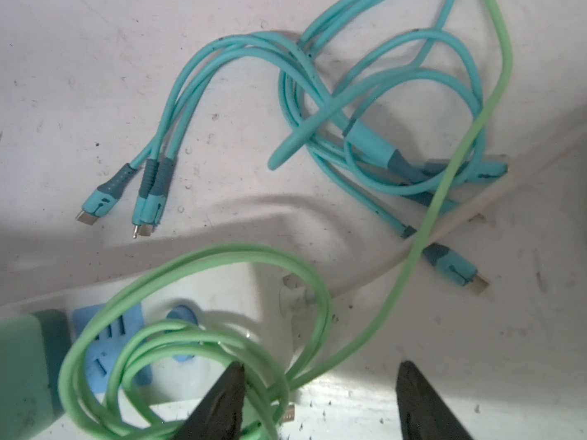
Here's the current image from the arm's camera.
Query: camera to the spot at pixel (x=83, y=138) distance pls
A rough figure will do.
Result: 17 cm
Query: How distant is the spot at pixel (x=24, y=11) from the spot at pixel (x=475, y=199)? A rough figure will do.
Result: 27 cm
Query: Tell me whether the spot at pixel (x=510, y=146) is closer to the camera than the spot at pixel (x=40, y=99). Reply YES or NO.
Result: YES
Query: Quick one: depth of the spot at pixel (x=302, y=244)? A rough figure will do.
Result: 14 cm
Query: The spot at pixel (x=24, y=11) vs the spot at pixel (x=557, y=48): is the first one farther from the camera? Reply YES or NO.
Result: YES
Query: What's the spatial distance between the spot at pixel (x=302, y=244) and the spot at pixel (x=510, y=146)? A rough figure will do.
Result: 10 cm
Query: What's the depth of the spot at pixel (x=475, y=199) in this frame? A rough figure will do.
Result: 12 cm
